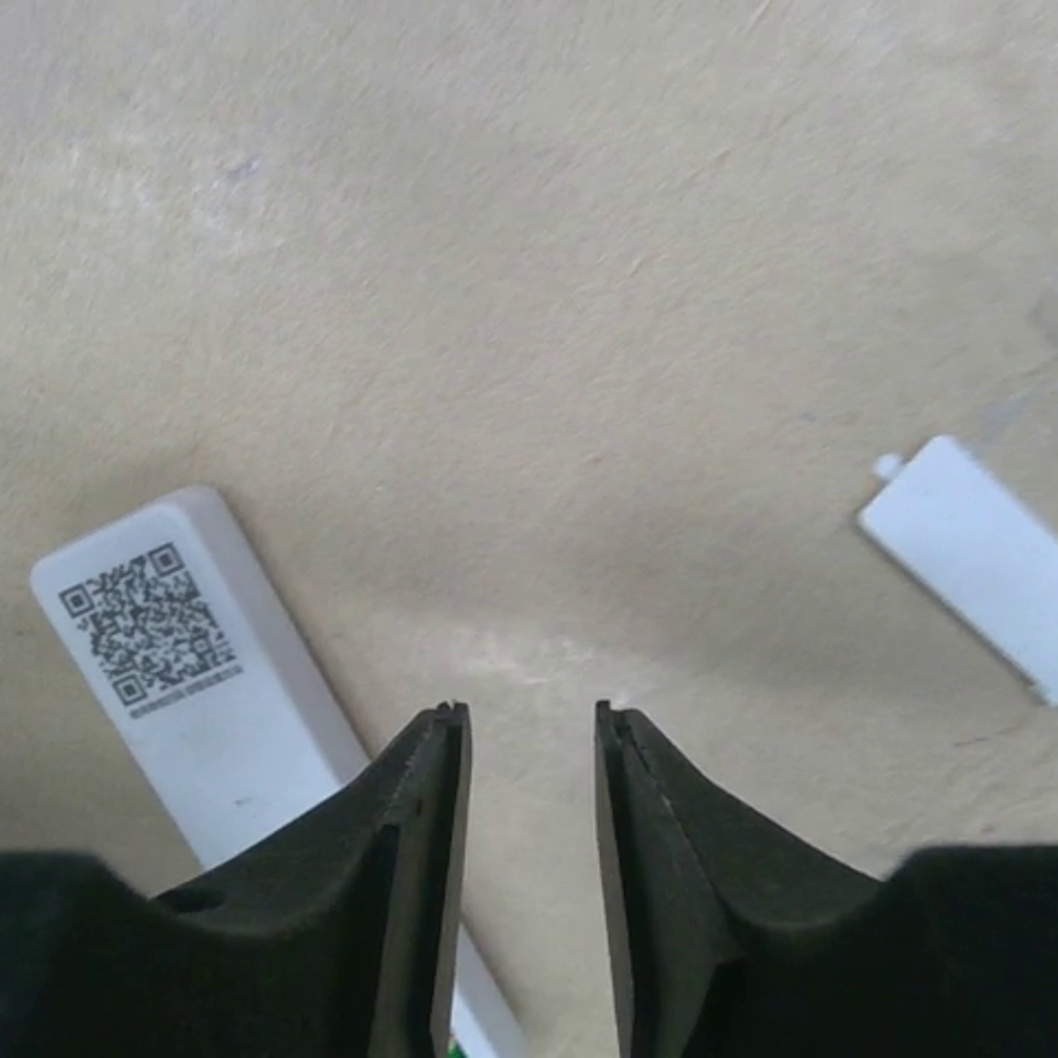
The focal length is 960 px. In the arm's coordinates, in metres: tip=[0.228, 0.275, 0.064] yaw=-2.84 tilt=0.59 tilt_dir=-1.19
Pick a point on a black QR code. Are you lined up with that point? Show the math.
Black QR code: pixel (139, 616)
Spot straight below the gripper: (546, 614)
Offset right in the image ≈ -0.076 m
Offset up in the image ≈ 0.006 m
Image right, in the arm's axes = (cos(yaw), sin(yaw)) = (cos(-2.84), sin(-2.84)) = (-0.955, -0.297)
Image up, in the arm's axes = (-sin(yaw), cos(yaw)) = (0.297, -0.955)
Move = offset right · image right + offset up · image up = -0.076 · (-0.955, -0.297) + 0.006 · (0.297, -0.955) = (0.074, 0.017) m
New position = tip + move = (0.228, 0.275) + (0.074, 0.017) = (0.302, 0.292) m
Length of the move = √(0.074² + 0.017²) = 0.076 m
Lined up (within 0.02 m)? 0.076 ≥ 0.02, so no
